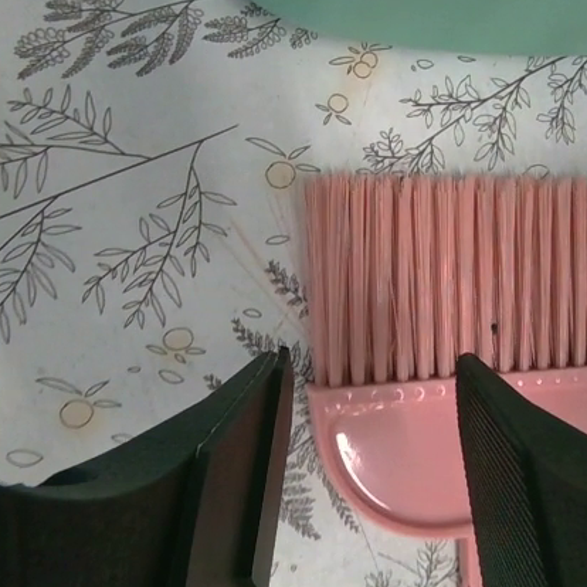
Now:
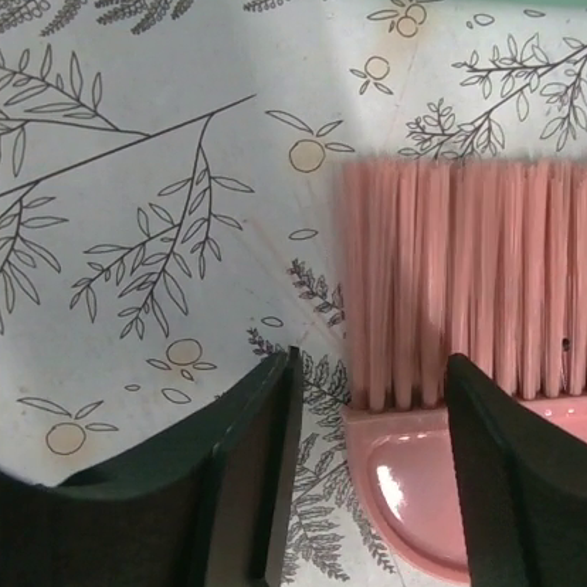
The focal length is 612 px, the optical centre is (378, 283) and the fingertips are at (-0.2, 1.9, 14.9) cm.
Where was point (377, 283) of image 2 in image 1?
[335, 279]
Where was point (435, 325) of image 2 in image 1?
[384, 313]
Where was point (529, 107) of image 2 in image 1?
[464, 134]
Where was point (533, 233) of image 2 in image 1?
[466, 236]
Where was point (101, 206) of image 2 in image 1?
[109, 216]
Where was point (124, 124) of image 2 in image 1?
[129, 148]
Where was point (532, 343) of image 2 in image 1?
[466, 328]
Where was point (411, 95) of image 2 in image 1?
[366, 125]
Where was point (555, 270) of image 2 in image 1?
[485, 267]
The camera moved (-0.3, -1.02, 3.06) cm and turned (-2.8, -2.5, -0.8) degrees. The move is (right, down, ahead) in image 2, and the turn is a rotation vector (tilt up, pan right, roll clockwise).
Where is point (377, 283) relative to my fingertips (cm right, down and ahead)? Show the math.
Same point in image 1: (335, 279)
Lens distortion: small
Without the rotation = (335, 279) rotated by (2.8, 2.5, 0.8) degrees = (362, 249)
Parallax in y = 249 - 283 = -34 px
Pixels from centre = 249 - 283 = -34 px
Depth = (focal length * move down - pixels from centre * move ahead) / parallax = (612 * (-1.02) - (-34) * 3.06) / (-34) = (-624.24 - (-104.04)) / (-34) = -520.2 / (-34) = 15.3 cm
Right of the camera = (x - centre x) * depth / focal length = (377 - 378) * 15.3 / 612 = 0.0 cm
Down from the camera = (y - centre y) * depth / focal length = (283 - 283) * 15.3 / 612 = 0.0 cm
Offset = (right, down, depth) - fingertips = (0.0, 0.0, 15.3) - (-0.2, 1.9, 14.9) = (0.2, -1.9, 0.4) cm
Between the fingers? no
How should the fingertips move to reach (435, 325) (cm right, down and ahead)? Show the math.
Same point in image 1: (384, 313)
Lens distortion: small
Without the rotation = (384, 313) rotated by (2.8, 2.5, 0.8) degrees = (411, 283)
Parallax in y = 283 - 325 = -42 px
Pixels from centre = 283 - 283 = 0 px
Depth = (focal length * move down - pixels from centre * move ahead) / parallax = (612 * (-1.02) - 0 * 3.06) / (-42) = (-624.24 - 0) / (-42) = -624.24 / (-42) = 14.9 cm
Right of the camera = (x - centre x) * depth / focal length = (435 - 378) * 14.9 / 612 = 1.4 cm
Down from the camera = (y - centre y) * depth / focal length = (325 - 283) * 14.9 / 612 = 1.0 cm
Offset = (right, down, depth) - fingertips = (1.4, 1.0, 14.9) - (-0.2, 1.9, 14.9) = (1.6, -0.9, 0.0) cm
Between the fingers? maybe
